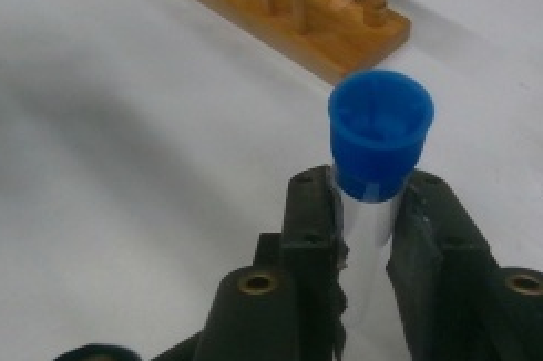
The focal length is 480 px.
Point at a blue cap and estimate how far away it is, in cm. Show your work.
Location: (382, 136)
Opposite edges: (331, 136), (426, 136)
Span in pixels = 426 − 331 = 95 px
Real span ≈ 1.4 cm
Depth = focal length × real span / span in pixels = 480 × 1.4 / 95 = 7.1 cm
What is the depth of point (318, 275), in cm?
7.6
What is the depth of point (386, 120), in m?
0.073
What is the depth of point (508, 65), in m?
0.303
